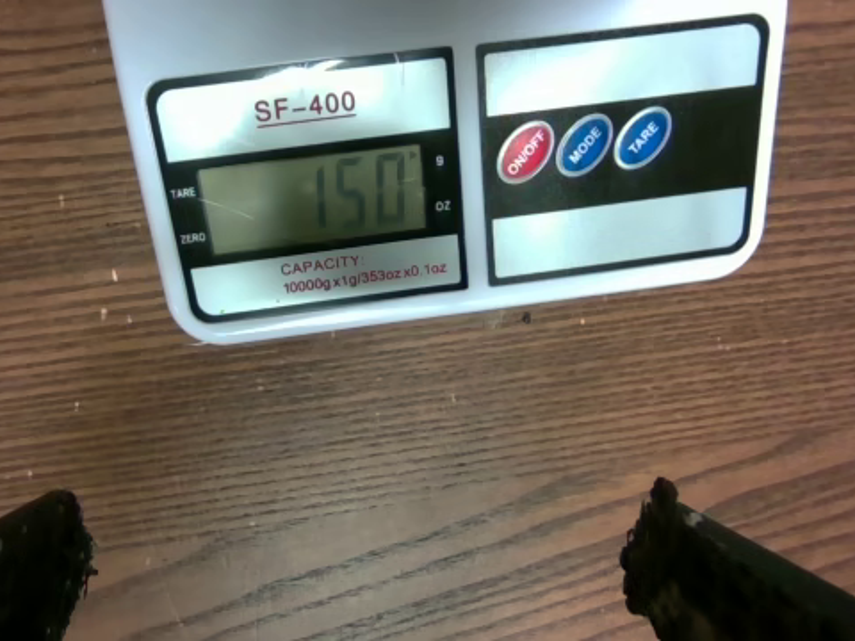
<question>Is the digital scale at pixel (417, 159) on the left or right of the gripper as seen in the photo?
[1] right [2] left</question>
<answer>1</answer>
<question>gripper-frame offset to the display at pixel (339, 196)?
[1] 0.7 cm left, 3.9 cm down, 6.4 cm forward [2] 0.7 cm left, 3.9 cm up, 6.4 cm forward</question>
<answer>2</answer>
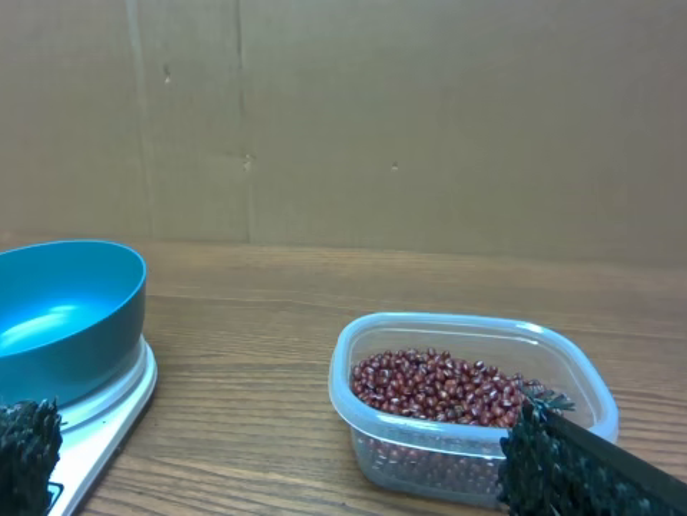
<question>Is the blue bowl at pixel (16, 330) on the left or right of the gripper as seen in the photo?
[1] right [2] left</question>
<answer>2</answer>
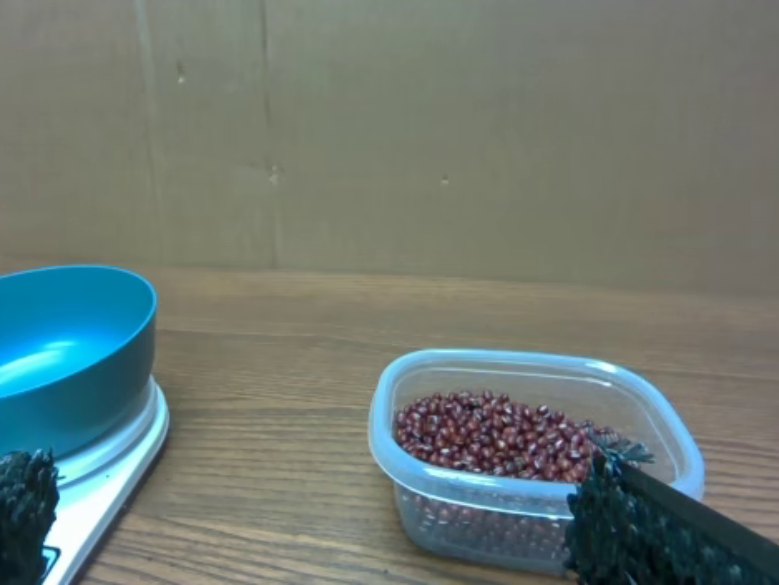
<question>Is the white scale at pixel (102, 471) on the left or right of the gripper as seen in the photo?
[1] left [2] right</question>
<answer>1</answer>
